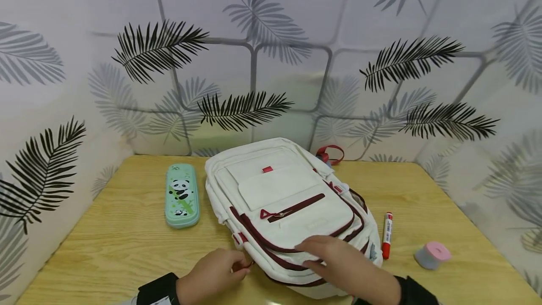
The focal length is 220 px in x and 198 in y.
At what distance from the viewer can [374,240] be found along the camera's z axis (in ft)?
1.52

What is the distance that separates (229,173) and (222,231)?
0.501 ft

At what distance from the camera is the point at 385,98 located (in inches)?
23.79

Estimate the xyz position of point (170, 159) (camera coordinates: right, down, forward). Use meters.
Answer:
(-0.335, 0.023, 0.737)

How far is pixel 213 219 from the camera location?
1.774ft

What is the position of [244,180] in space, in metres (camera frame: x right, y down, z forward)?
(-0.064, 0.075, 0.548)

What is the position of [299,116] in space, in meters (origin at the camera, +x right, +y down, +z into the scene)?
(0.089, -0.124, 0.669)

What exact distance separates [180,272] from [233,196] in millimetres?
191

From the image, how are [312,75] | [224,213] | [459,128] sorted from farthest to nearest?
[459,128] → [312,75] → [224,213]

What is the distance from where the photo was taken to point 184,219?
503mm

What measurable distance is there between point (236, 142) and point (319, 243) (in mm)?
487

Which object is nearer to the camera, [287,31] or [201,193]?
[287,31]

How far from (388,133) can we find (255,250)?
0.55 meters

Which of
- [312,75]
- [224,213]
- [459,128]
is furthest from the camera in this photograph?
[459,128]

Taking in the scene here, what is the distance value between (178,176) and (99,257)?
24.4 cm

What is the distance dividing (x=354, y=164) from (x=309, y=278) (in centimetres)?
50.4

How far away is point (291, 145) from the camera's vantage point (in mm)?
691

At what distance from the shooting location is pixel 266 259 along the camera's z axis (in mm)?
406

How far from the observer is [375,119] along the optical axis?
2.123ft

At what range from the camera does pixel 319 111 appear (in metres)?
0.65

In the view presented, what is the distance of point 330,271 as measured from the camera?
0.30m

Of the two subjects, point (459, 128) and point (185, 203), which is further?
point (459, 128)

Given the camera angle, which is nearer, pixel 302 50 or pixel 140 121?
pixel 302 50
